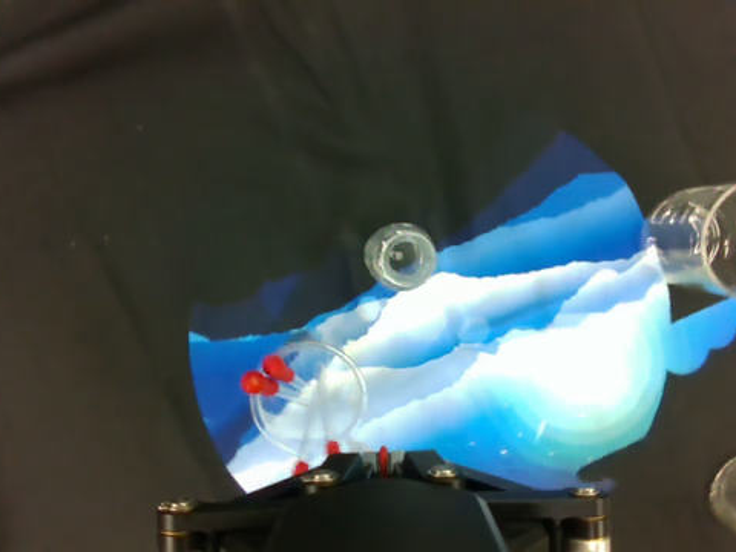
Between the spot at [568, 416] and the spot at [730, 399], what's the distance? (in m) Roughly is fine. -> about 0.13 metres
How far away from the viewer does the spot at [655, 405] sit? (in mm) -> about 537 millimetres
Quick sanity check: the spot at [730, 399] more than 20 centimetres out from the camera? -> yes
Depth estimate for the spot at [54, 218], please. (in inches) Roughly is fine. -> about 20 inches
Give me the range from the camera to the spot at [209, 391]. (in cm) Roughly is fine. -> about 51 centimetres
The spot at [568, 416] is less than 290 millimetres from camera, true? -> no
